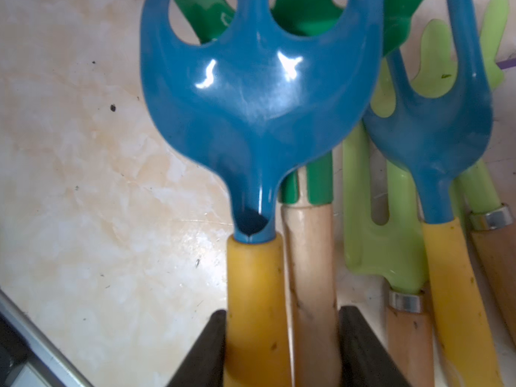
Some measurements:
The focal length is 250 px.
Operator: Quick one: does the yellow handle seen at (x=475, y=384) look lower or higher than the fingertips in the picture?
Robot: lower
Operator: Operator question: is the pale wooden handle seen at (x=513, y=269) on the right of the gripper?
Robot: yes
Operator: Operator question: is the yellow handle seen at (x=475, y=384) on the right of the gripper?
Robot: yes
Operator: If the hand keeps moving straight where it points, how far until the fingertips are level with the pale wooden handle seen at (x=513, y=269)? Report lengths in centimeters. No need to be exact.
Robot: ~4 cm
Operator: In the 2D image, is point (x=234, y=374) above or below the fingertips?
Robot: below
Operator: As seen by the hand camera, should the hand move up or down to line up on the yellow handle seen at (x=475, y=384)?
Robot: down
